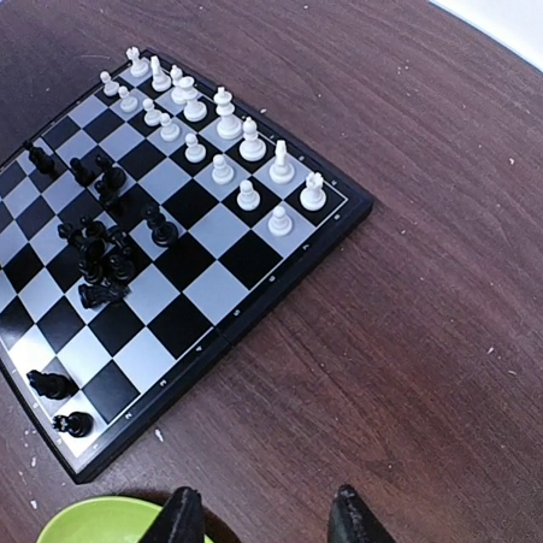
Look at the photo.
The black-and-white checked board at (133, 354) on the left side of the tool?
yes
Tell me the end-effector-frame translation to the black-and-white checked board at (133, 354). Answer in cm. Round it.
8 cm left, 6 cm down, 15 cm forward
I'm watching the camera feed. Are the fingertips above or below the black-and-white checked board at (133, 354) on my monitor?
below
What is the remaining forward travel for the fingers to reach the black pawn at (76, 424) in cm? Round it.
about 11 cm
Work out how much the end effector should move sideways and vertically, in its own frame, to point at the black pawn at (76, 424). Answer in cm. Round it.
12 cm left, 9 cm down
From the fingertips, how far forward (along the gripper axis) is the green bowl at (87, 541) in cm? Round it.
about 7 cm
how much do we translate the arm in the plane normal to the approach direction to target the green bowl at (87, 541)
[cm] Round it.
12 cm left, 16 cm down
